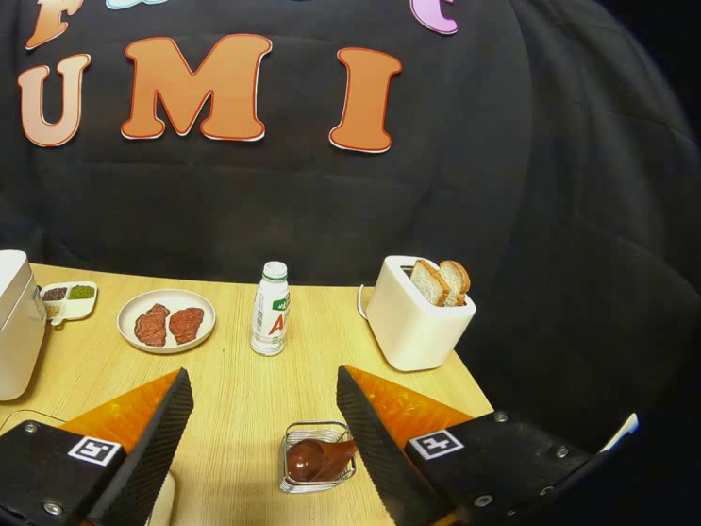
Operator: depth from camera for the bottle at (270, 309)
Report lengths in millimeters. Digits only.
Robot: 444
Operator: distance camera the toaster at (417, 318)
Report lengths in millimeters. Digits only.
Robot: 456
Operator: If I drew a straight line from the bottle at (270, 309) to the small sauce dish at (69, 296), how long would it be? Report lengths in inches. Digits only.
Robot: 18.8
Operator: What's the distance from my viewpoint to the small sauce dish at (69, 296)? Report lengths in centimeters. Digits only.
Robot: 43.9
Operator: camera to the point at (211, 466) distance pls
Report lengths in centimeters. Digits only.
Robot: 26.7
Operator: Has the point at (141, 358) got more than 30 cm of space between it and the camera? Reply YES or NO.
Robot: YES
